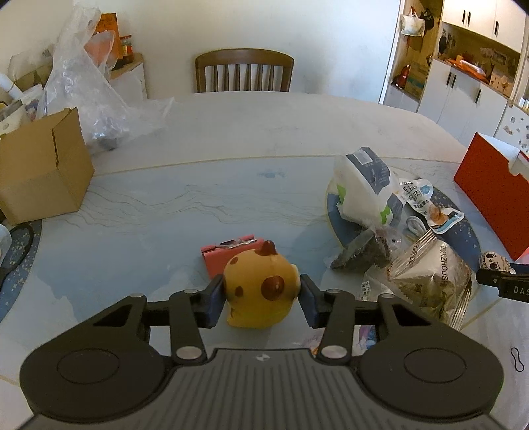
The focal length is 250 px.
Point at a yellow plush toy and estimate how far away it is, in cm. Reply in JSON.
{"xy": [261, 284], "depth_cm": 12.0}
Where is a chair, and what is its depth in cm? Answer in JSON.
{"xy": [245, 71], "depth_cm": 103.9}
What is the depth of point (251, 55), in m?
0.956
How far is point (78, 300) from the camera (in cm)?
17.3
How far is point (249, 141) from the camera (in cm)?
37.1
